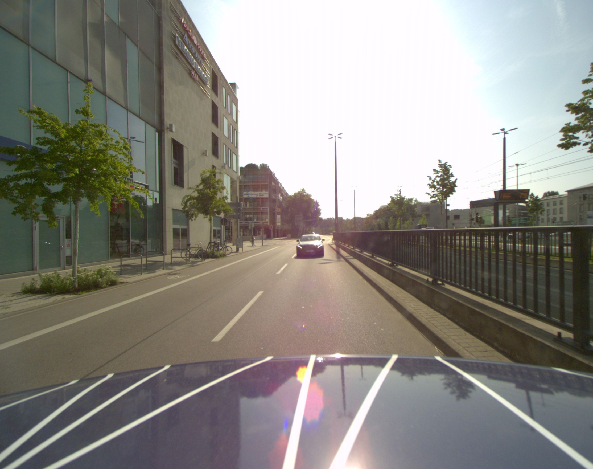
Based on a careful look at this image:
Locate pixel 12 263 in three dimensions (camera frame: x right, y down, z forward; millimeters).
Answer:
(-10495, 1093, 9878)

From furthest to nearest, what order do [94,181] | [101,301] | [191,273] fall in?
[191,273]
[94,181]
[101,301]

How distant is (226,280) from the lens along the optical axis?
9.55 m

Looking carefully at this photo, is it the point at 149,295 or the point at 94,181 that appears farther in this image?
the point at 94,181

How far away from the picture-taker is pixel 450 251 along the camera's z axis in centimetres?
363

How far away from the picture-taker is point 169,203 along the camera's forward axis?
19.0 meters

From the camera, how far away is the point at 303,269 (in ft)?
36.5

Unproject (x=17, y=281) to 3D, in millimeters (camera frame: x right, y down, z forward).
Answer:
(-10365, 1751, 9889)

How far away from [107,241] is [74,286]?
708cm

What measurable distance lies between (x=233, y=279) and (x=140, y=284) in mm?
3425

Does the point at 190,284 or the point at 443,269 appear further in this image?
the point at 190,284

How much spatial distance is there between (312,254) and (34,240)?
12.5 m

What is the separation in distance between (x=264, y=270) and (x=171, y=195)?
12103 mm

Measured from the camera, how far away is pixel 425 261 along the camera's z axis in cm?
456

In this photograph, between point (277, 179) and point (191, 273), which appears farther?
point (277, 179)

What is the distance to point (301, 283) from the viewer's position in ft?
26.7

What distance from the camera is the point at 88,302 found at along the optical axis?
7.15 metres

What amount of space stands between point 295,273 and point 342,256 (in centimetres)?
540

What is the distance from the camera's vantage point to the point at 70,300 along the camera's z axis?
24.4 ft

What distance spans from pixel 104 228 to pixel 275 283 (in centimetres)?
1105

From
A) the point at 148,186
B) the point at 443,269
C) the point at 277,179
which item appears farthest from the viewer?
the point at 277,179

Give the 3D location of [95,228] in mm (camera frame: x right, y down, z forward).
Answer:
(-10204, -295, 13270)

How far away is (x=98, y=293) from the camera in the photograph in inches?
321
